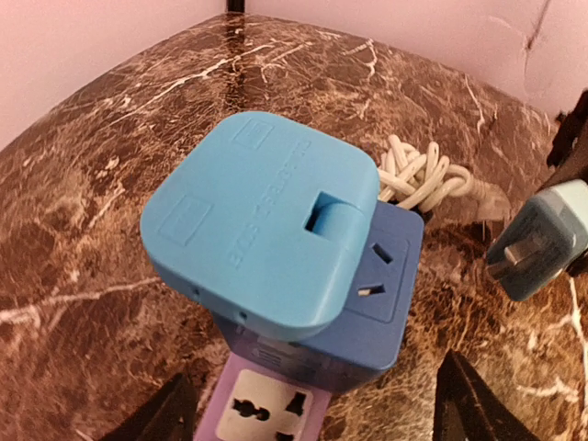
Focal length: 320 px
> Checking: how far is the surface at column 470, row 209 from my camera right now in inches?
9.5 inches
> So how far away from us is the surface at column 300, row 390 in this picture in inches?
5.2 inches
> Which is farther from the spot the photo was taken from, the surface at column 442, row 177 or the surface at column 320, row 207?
the surface at column 442, row 177
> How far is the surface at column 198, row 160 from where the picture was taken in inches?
3.4 inches
